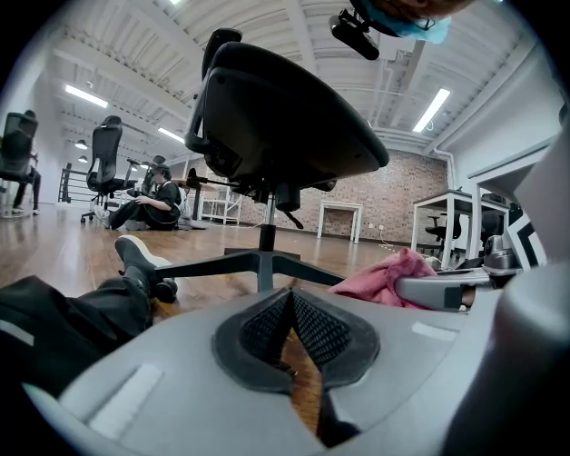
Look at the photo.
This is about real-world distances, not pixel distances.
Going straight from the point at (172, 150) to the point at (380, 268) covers 20.9 ft.
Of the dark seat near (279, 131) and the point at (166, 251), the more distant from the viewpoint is the point at (166, 251).
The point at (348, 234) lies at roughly 9.5 ft from the camera.
